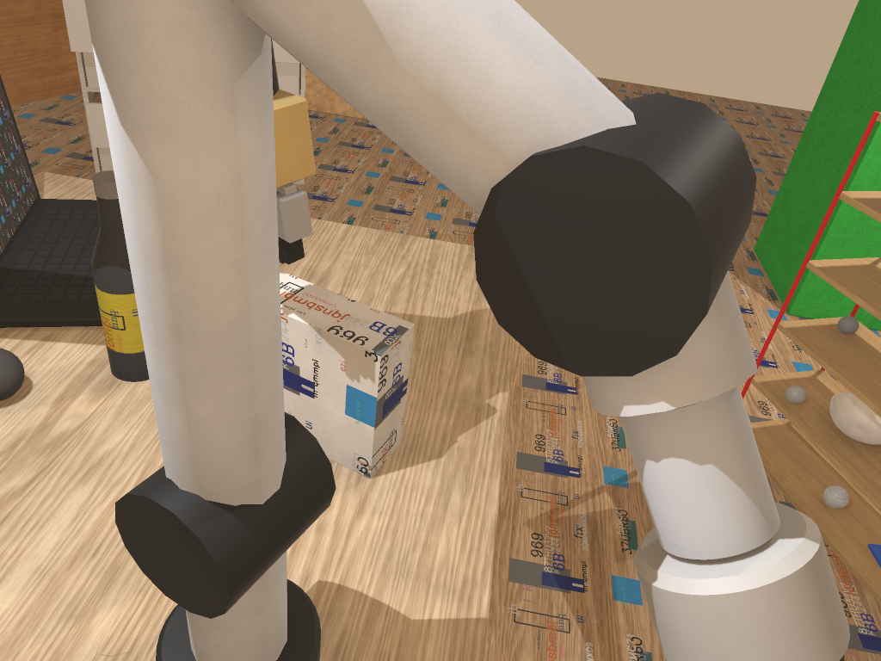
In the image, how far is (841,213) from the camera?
83.56 inches

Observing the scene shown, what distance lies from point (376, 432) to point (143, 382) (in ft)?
0.969

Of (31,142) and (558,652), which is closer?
(558,652)

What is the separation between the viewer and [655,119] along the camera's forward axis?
0.264 m

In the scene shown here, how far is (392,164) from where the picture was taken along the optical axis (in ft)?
9.952

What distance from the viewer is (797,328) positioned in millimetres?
1586

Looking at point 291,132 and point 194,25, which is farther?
point 291,132

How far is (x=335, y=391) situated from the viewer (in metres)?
0.657

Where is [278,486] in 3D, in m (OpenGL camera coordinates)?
(-0.095, -0.092, -0.404)

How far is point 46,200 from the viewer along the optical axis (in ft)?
3.518

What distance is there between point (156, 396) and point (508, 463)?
1.306m

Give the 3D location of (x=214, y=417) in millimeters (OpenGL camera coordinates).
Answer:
(-113, -44, -346)

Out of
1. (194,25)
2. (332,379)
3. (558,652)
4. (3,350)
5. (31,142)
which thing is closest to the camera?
(194,25)

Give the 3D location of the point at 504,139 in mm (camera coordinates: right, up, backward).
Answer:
(22, 67, -241)

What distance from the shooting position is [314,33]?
0.774 ft

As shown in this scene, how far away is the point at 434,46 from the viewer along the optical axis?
231 millimetres

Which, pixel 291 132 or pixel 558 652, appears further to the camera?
pixel 558 652

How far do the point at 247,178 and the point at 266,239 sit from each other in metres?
0.034

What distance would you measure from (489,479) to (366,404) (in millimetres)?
163

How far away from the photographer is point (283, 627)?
490 millimetres

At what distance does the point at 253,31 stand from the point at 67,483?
1.763 ft

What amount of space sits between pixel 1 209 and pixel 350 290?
480mm

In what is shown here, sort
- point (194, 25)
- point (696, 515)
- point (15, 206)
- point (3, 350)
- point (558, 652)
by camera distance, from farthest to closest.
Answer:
point (558, 652)
point (15, 206)
point (3, 350)
point (696, 515)
point (194, 25)
